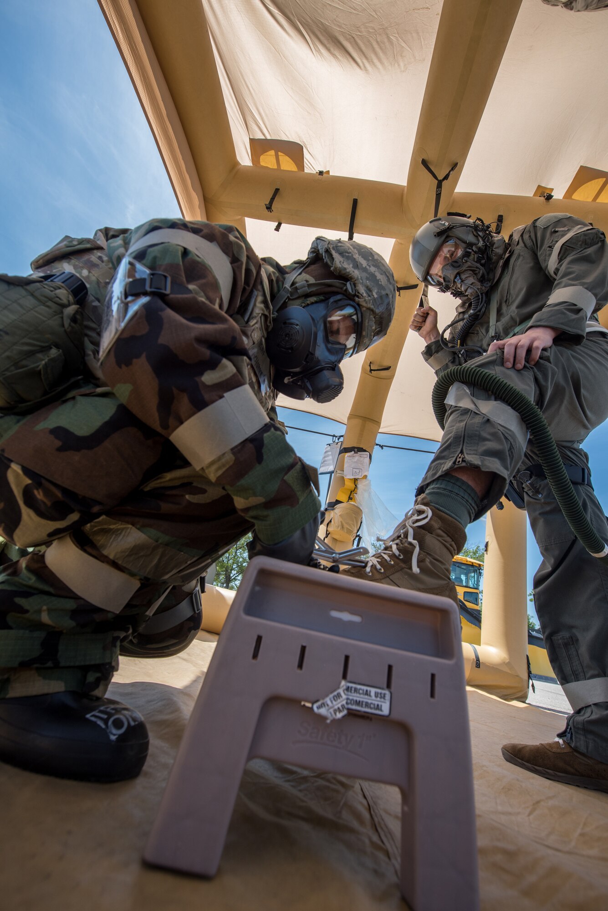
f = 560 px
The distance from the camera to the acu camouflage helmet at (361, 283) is 136.0 cm.
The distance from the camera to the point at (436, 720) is 68.6 cm.
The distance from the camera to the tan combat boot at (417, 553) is 109.8 cm.
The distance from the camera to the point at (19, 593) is 89.9 cm.
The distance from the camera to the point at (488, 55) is 188.8 cm.
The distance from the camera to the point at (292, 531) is 86.9 cm.
